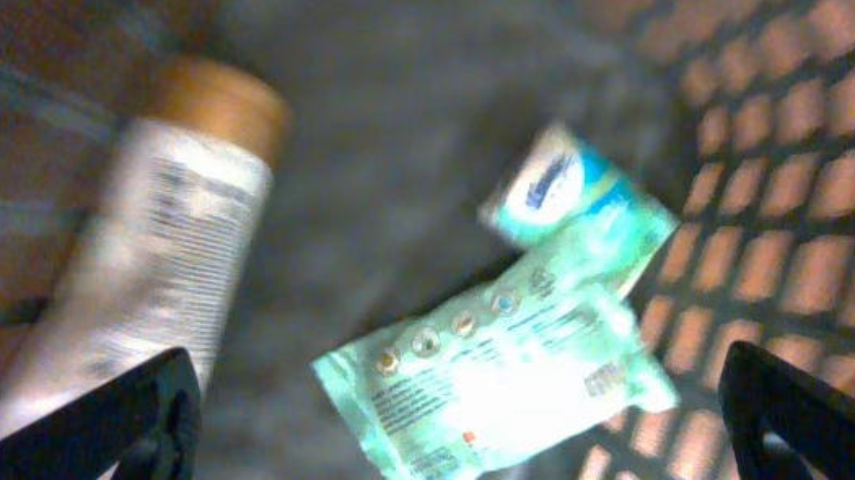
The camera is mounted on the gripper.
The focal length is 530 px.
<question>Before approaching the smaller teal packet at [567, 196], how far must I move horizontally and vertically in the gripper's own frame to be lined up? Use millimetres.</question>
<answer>It's 53 millimetres right and 46 millimetres down.</answer>
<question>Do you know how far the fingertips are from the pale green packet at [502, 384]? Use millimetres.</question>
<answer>About 152 millimetres straight-line.</answer>
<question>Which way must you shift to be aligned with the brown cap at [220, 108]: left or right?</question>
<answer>Looks like left.</answer>
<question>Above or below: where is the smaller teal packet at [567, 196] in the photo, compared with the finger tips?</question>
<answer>In the photo, the smaller teal packet at [567, 196] is above the finger tips.</answer>
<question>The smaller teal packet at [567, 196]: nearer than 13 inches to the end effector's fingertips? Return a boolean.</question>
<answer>true</answer>
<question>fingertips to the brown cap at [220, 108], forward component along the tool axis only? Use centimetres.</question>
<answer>It's 14.2 centimetres.</answer>
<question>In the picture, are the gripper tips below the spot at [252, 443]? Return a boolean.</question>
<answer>False.</answer>
